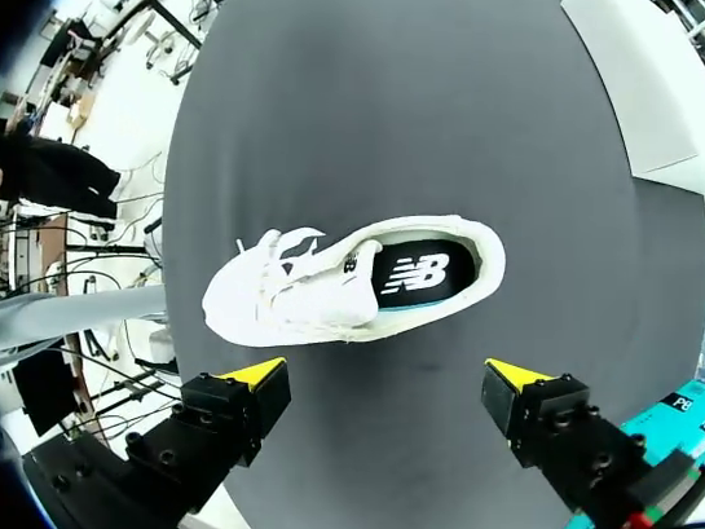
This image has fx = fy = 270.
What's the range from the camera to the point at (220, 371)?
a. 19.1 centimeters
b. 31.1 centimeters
b

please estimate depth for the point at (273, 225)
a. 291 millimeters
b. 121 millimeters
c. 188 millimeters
a

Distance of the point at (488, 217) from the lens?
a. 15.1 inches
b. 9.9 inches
b

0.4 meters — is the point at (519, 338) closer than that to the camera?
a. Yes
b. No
a

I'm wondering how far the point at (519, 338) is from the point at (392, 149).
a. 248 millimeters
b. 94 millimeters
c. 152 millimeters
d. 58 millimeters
a

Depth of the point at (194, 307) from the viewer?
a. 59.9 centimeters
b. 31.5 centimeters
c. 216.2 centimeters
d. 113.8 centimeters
b

